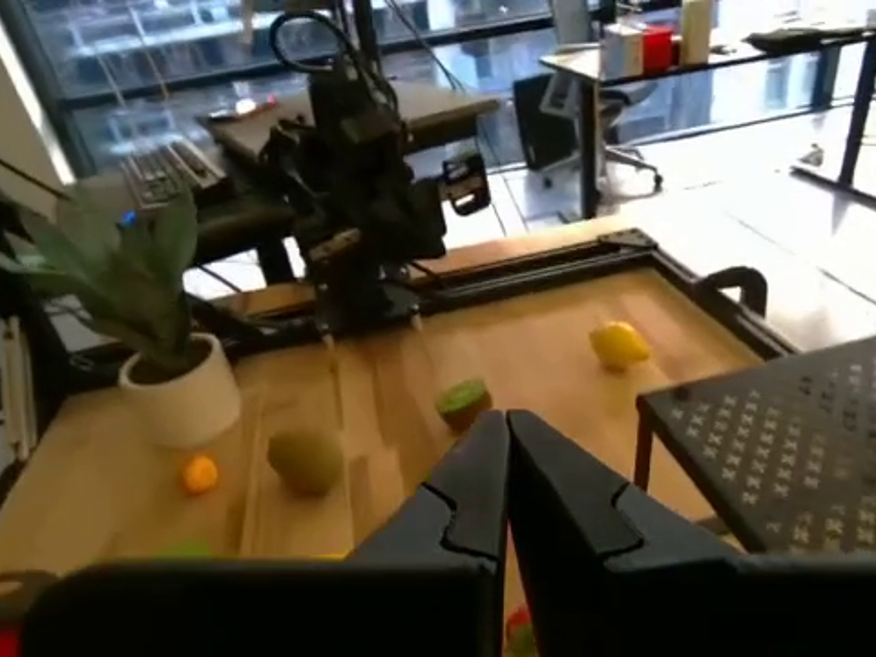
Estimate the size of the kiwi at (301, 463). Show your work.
Real size ≈ 5.9 cm
Edge pixels: (271, 463), (344, 463)
Size in the image = 344 - 271 = 73 px
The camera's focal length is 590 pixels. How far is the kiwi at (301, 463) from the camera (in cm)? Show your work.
Distance from the camera = focal length · real size / size in the image = 590 · 5.9 / 73 = 47.7 cm
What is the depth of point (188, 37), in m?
3.229
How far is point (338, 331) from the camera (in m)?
0.705
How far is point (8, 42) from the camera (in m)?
2.937
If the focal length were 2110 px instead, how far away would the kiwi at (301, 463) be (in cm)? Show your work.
Distance from the camera = focal length · real size / size in the image = 2110 · 5.9 / 73 = 170.5 cm
